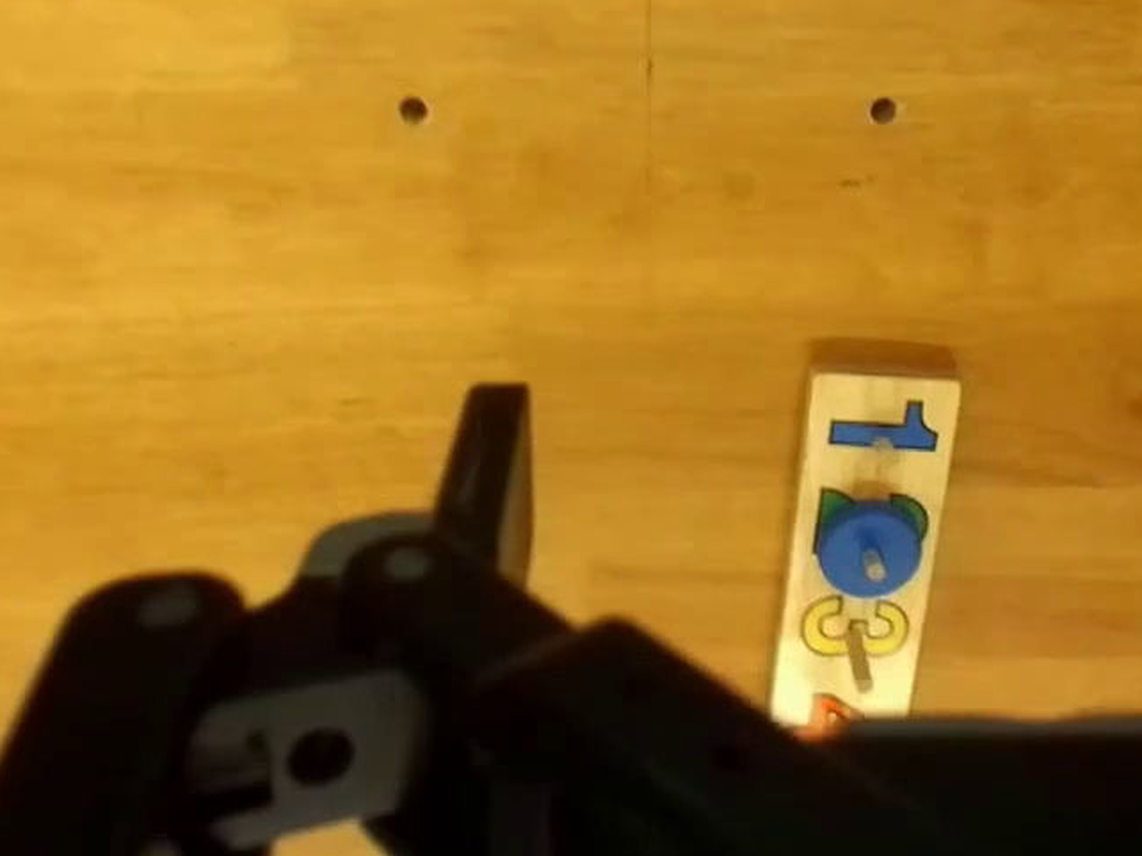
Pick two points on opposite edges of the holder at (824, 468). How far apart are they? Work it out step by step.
Real size: about 5.2 cm
Opposite edges: (793, 531), (934, 549)
Apparent size = sqrt((934 - 793)^2 + (549 - 531)^2) = 142 px
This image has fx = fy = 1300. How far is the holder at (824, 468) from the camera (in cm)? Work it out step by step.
Depth = focal length * real size / apparent size = 1300 * 5.2 / 142 = 47.6 cm
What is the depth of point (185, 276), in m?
0.46
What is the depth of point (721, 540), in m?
0.49
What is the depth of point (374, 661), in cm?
10.7
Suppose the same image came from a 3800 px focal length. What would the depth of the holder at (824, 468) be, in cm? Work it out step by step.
Depth = focal length * real size / apparent size = 3800 * 5.2 / 142 = 139.2 cm
